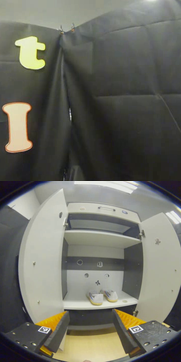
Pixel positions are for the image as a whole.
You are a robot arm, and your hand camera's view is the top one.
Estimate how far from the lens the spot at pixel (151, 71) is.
Close to 63.1 centimeters.
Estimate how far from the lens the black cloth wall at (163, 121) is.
Close to 56.5 centimeters.
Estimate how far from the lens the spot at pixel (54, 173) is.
Close to 82.4 centimeters.
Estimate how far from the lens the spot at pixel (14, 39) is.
Close to 91.7 centimeters.
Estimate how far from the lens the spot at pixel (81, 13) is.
Close to 130.4 centimeters.
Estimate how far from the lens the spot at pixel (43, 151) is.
Close to 83.5 centimeters.
